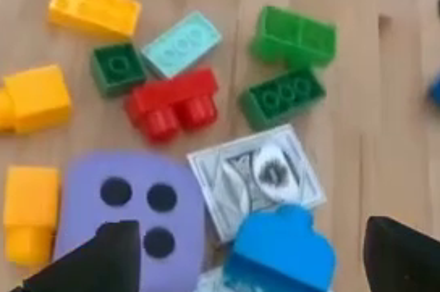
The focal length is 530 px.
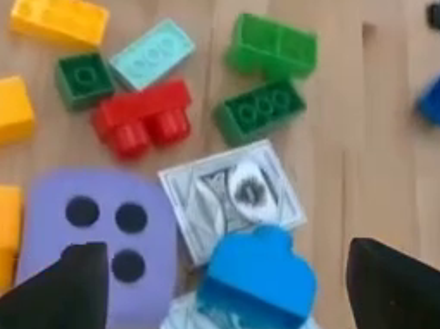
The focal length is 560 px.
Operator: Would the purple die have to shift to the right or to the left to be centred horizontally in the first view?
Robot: right
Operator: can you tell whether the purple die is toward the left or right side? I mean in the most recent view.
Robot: left
